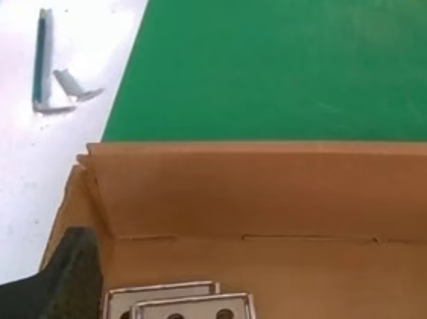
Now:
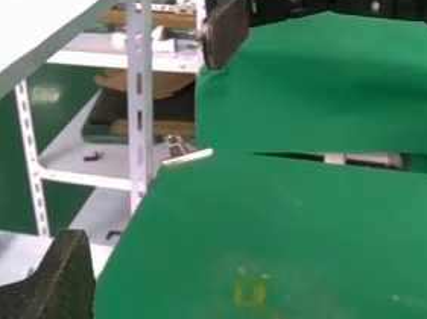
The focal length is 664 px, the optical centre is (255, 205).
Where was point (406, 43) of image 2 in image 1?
out of view
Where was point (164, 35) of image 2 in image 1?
out of view
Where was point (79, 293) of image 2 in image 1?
on the gripper
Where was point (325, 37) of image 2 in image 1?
out of view
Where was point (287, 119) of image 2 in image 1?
out of view
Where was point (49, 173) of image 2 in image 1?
out of view
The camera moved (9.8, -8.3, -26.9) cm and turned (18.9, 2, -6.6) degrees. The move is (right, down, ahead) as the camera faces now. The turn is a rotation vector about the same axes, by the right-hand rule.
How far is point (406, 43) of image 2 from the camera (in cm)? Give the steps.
Match in image 1: out of view, so can't triangulate
Depth by eye ≈ 141.1 cm
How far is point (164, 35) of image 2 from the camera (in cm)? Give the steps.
Match in image 1: out of view, so can't triangulate
Depth by eye ≈ 161.0 cm
